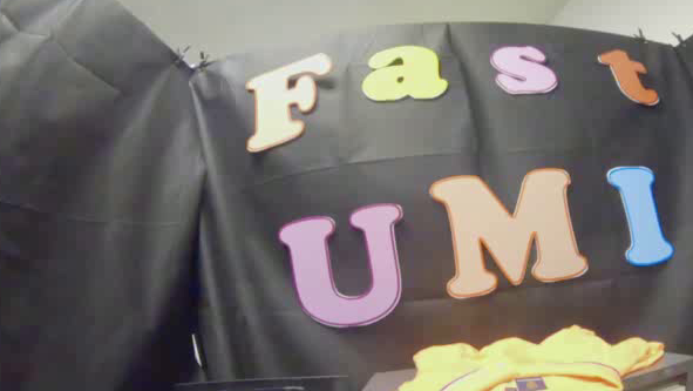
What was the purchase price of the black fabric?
The photo cannot tell.

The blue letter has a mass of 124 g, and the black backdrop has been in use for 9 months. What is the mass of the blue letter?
124 g

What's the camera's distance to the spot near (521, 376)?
290 millimetres.

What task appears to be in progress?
Possibly handling the yellow cloth.

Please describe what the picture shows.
The picture shows colourful letters reading "Fast UMI" on a black fabric backdrop, with a crumpled yellow cloth at the bottom.

